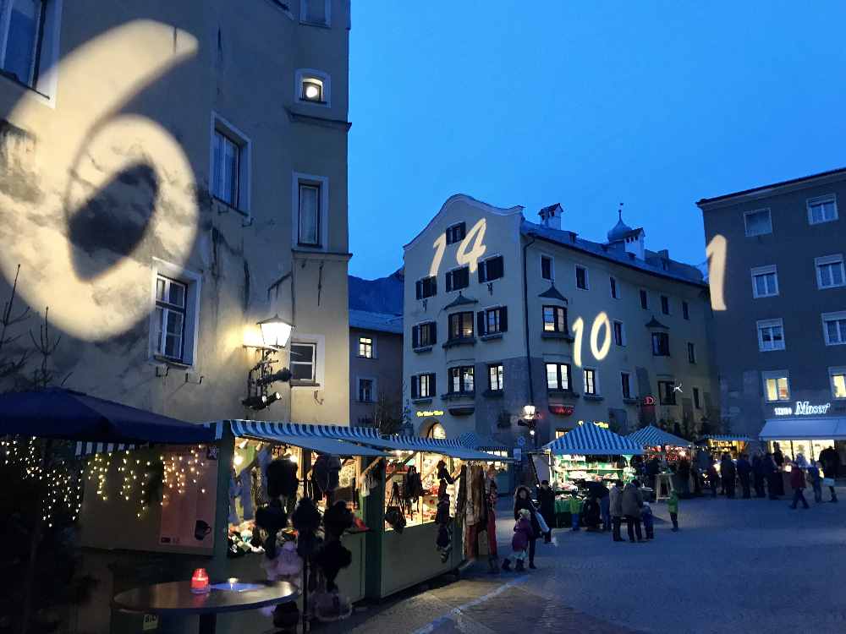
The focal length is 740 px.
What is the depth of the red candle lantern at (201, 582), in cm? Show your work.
Edges: (200, 567), (200, 593)
Physical size ~ 23.1 cm
Size in pixels = 593 - 567 = 26 px
Depth = focal length * physical size / size in pixels = 740 * 23.1 / 26 = 657.5 cm
